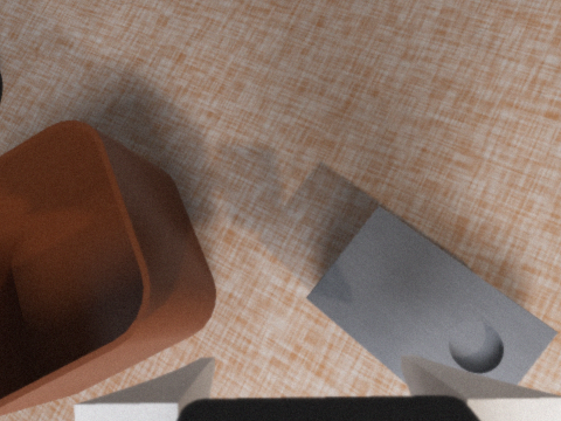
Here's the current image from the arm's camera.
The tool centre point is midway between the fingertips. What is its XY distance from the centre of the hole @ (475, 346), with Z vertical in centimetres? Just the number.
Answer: 7.0
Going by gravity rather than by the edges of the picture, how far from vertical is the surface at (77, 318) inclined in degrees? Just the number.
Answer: 90
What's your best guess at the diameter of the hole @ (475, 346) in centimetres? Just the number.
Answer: 2.3
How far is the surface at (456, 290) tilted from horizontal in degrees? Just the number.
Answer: 0
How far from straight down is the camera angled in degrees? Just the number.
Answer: 19
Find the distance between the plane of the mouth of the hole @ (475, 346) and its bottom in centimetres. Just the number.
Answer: 0.7
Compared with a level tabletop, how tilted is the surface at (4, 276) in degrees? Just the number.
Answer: 90
